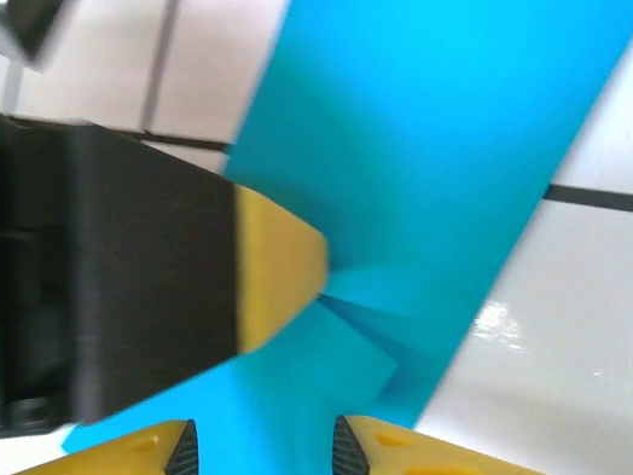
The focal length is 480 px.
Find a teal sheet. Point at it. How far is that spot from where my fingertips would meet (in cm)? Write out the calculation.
Where the fingertips would meet: pixel (266, 442), depth ≈ 9.3 cm
Teal sheet: pixel (423, 100), depth ≈ 13.2 cm
Forward = object depth − fingertip depth = 13.2 − 9.3 = 3.9 cm
Right of the fingertips ≈ 4.5 cm
Down from the fingertips ≈ -8.0 cm
Straight-line distance = √(forward² + right² + down²) = √(3.9² + 4.5² + (-8.0)²) = 10.0 cm
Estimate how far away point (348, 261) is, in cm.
14.1
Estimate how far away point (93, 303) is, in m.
0.092
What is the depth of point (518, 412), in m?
0.116
